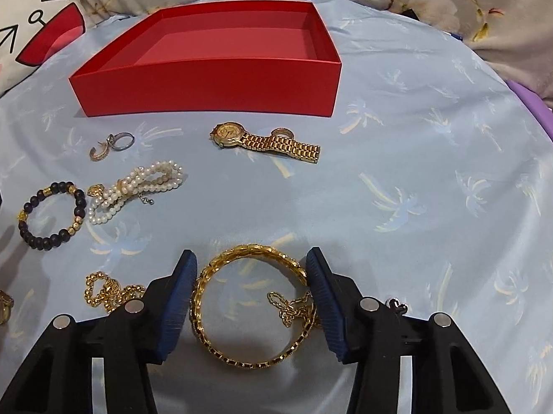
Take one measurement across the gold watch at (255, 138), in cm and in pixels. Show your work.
True size ≈ 7.7 cm
Endpoints: (212, 131), (319, 149)
Apparent size = √((319 - 212)² + (149 - 131)²) = 109 px
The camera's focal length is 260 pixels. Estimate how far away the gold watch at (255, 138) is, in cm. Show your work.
Distance from the camera = focal length · true size / apparent size = 260 · 7.7 / 109 = 18.4 cm
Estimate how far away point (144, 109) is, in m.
0.212
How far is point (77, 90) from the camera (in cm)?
19.4
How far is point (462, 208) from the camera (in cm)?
14.0
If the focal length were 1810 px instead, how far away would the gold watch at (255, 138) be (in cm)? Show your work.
Distance from the camera = focal length · true size / apparent size = 1810 · 7.7 / 109 = 127.9 cm
